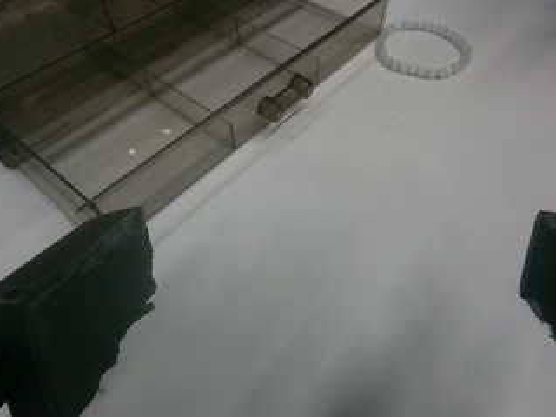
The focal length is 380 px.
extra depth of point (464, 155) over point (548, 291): 0.123 m
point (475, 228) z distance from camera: 0.168 m
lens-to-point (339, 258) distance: 0.162 m
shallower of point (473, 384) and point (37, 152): point (473, 384)
